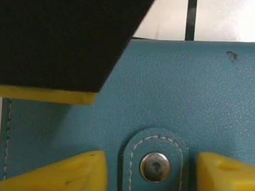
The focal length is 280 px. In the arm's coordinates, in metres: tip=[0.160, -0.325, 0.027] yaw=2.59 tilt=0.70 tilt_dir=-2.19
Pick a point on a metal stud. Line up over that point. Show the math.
Metal stud: pixel (155, 166)
Where the gripper would land: (151, 165)
Gap right in the image ~ 0.001 m
Gap up in the image ~ -0.001 m
Image right, in the arm's axes = (cos(yaw), sin(yaw)) = (cos(2.59), sin(2.59)) = (-0.852, 0.524)
Image up, in the arm's axes = (-sin(yaw), cos(yaw)) = (-0.524, -0.852)
Move = gap right * image right + gap up * image up = 0.001 * (-0.852, 0.524) + (-0.001) * (-0.524, -0.852) = (0.000, 0.001) m
Target = tip + move = (0.160, -0.325) + (0.000, 0.001) = (0.160, -0.324) m
Length of the move = sqrt(0.000**2 + 0.001**2) = 0.001 m
Lined up to begin with (within 0.02 m)? 0.001 < 0.02, so yes
